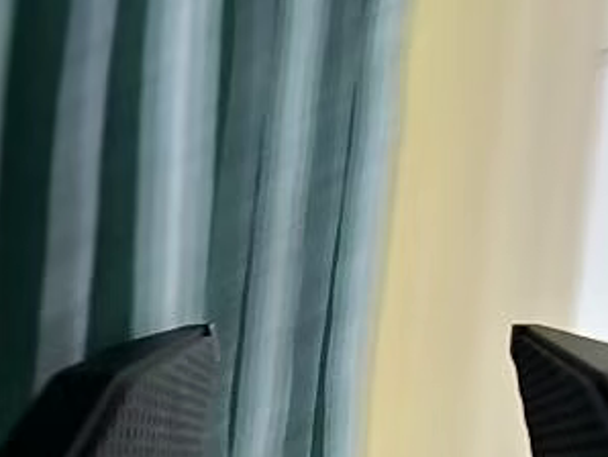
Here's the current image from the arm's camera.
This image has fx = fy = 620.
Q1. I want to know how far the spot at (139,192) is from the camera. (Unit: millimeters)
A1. 107 millimeters, roughly.

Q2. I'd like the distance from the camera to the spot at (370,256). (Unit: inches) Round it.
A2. The depth is 7 inches.

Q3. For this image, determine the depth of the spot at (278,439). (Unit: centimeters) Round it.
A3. I'd estimate 15 centimeters.

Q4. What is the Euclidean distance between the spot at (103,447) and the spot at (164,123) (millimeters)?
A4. I get 61 millimeters.

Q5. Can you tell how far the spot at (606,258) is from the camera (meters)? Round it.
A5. It's about 0.57 meters away.

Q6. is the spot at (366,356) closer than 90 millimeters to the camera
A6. No.

